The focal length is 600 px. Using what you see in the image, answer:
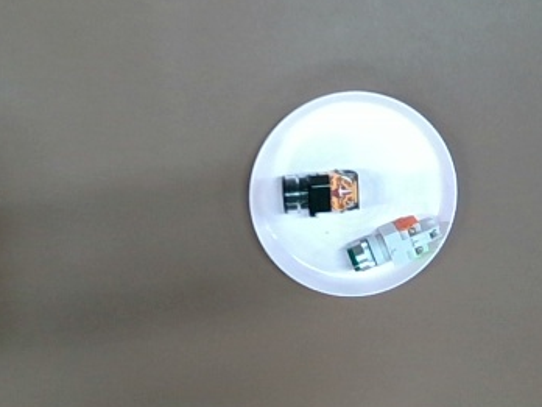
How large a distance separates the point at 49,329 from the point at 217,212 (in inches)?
8.05

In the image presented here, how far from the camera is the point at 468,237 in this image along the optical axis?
0.557 m

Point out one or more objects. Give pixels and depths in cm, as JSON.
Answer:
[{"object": "orange switch", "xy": [321, 194], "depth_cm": 53.1}]

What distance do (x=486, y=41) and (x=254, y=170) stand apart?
23.2 centimetres

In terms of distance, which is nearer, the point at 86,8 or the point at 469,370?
the point at 86,8

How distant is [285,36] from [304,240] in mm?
183

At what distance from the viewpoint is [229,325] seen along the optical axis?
58.0 centimetres

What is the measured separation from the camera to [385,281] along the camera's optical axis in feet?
1.812

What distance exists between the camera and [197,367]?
1.933 feet

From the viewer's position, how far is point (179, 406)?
0.598 meters

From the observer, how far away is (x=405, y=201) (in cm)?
54.9

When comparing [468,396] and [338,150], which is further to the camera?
[468,396]

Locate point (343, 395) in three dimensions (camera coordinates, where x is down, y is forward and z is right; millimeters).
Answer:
(191, 590, 72)

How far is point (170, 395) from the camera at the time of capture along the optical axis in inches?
23.46

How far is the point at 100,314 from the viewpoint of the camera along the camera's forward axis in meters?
0.583

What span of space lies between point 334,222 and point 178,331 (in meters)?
0.185

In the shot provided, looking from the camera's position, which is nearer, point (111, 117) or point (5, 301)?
point (111, 117)

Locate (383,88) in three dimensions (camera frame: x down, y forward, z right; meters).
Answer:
(-0.102, 0.536, 0.100)
